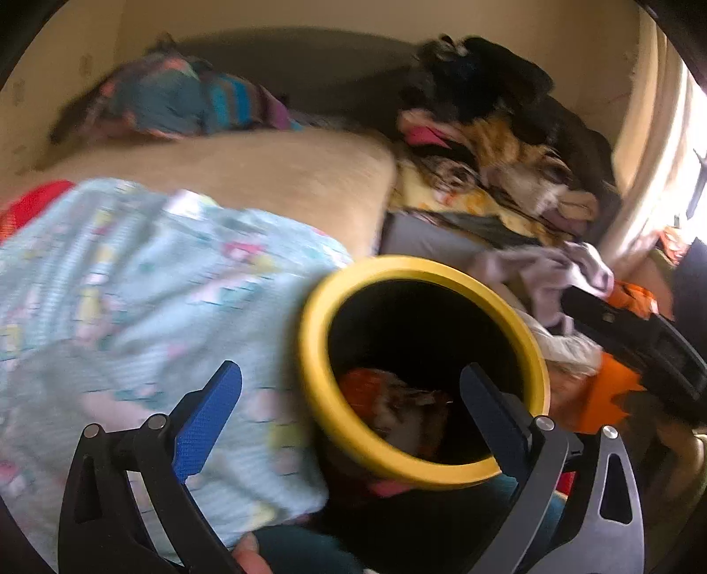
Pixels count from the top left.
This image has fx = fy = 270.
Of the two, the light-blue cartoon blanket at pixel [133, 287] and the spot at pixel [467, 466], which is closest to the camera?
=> spot at pixel [467, 466]
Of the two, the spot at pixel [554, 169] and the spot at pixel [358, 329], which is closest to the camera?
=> spot at pixel [358, 329]
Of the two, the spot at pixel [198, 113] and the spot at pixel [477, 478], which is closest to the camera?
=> spot at pixel [477, 478]
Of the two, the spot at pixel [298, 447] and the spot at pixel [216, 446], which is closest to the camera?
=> spot at pixel [216, 446]
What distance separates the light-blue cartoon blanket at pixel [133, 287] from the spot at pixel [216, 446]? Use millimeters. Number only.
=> 192
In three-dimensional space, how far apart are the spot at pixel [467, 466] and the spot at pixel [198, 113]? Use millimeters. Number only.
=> 1192
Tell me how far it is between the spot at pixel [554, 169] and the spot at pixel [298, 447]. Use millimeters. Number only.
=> 1007
